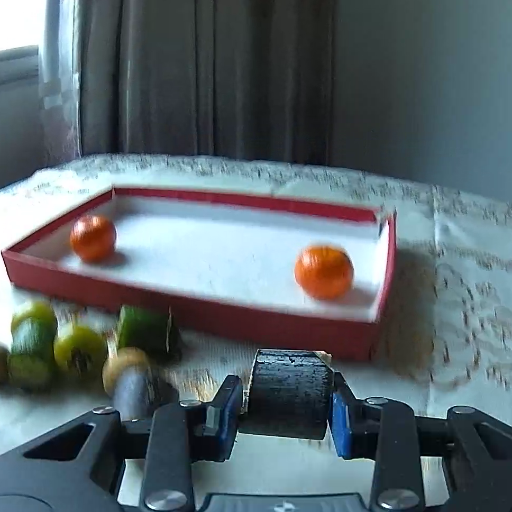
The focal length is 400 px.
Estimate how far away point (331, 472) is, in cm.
17.4
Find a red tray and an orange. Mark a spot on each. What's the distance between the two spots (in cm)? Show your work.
Red tray: at (211, 258), depth ≈ 34.9 cm
Orange: at (323, 267), depth ≈ 28.1 cm
Offset across the image ≈ 9.3 cm
Depth offset = 34.9 - 28.1 = 6.8 cm
Straight-line distance = √(offset across the image² + depth offset²) = √(9.3² + 6.8²) = 11.5 cm
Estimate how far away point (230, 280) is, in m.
0.318
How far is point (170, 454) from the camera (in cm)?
7.2
